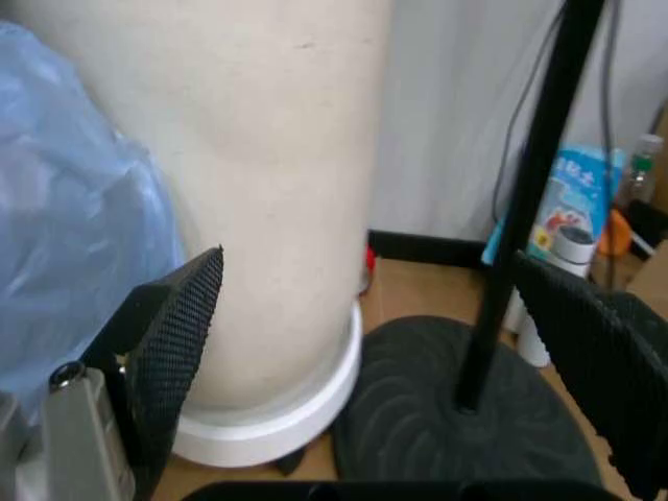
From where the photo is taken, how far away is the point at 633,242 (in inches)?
27.37

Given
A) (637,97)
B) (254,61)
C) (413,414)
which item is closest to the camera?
(254,61)

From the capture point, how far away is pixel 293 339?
0.410 metres

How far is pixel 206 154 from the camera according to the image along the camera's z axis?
0.944 ft

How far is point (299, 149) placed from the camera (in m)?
0.315

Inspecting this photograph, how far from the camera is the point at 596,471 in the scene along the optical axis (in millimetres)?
518

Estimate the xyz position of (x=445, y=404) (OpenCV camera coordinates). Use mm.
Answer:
(183, 181, 548)

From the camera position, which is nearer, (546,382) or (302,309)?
(302,309)

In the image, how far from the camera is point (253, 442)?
0.443 m

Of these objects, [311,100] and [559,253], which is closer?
[311,100]

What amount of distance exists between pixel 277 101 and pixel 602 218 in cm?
72.2

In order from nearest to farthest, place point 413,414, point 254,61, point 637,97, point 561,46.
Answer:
1. point 254,61
2. point 561,46
3. point 413,414
4. point 637,97

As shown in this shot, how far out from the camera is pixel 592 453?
1.761ft

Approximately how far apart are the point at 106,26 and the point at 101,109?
0.170 ft

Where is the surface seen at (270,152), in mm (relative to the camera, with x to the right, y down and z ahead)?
(-55, -68, 303)

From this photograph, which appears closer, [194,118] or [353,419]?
[194,118]

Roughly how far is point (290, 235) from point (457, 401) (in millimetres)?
358

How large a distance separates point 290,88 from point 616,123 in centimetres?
84.5

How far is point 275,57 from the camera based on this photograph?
0.274m

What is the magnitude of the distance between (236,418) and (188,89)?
31.4cm

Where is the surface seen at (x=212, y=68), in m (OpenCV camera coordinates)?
(-0.093, -0.108, 0.262)

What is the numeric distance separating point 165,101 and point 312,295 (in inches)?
8.40

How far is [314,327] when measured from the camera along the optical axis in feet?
1.387
